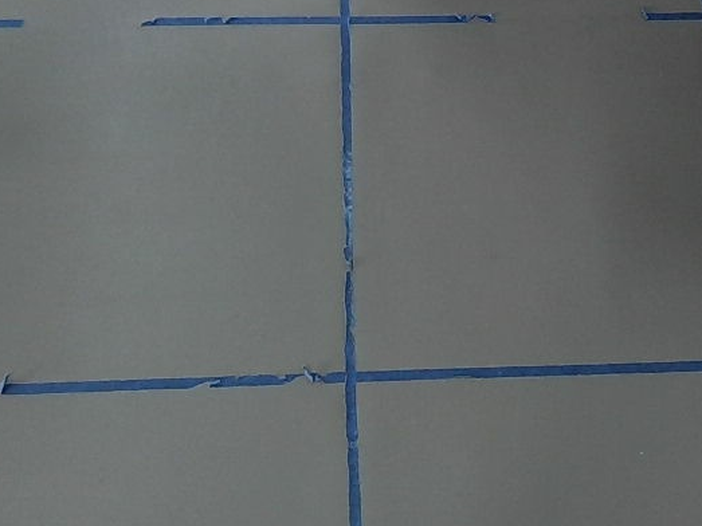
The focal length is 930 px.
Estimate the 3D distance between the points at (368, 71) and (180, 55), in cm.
19.6
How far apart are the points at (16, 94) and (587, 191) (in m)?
0.583
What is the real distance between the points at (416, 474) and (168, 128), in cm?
42.3
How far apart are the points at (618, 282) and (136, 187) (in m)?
0.474
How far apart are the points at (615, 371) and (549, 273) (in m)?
0.112
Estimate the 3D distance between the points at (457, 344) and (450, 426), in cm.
7.7
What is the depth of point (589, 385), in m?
0.843
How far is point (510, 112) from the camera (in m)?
0.958
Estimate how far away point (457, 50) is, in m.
0.989
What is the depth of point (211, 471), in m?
0.793
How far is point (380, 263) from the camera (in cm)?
88.1
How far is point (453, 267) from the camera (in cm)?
88.4
